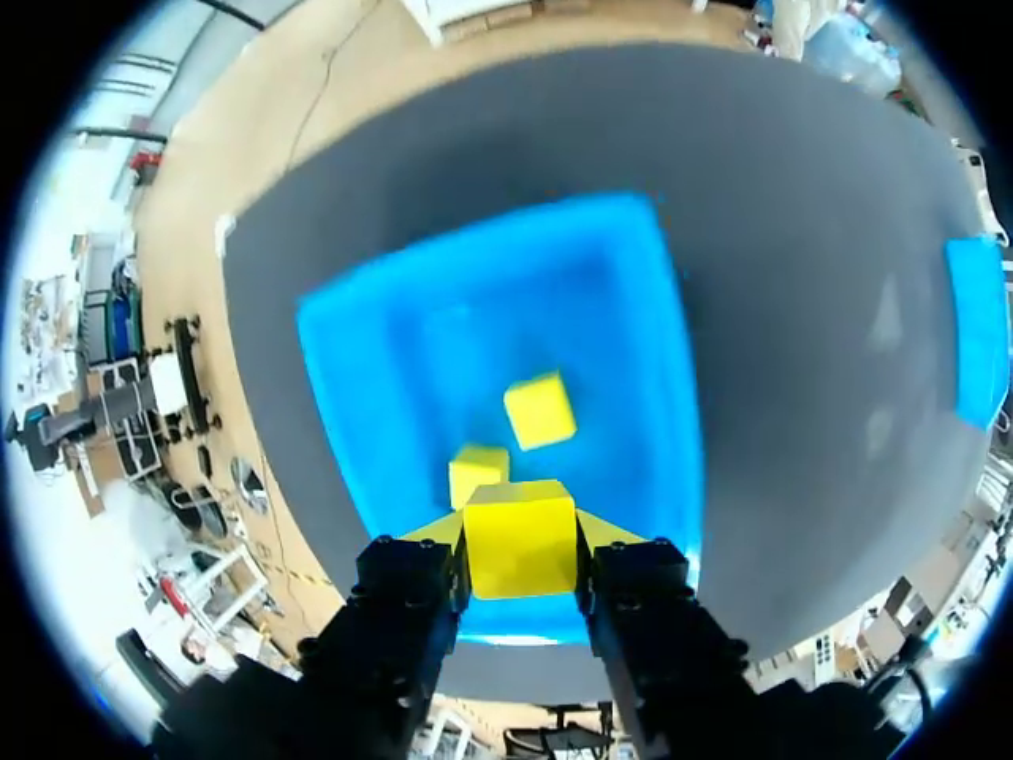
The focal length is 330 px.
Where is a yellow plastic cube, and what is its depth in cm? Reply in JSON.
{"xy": [480, 466], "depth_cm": 18.8}
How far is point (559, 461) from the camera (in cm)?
20.9
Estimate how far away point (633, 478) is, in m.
0.204
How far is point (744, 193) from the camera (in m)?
0.155
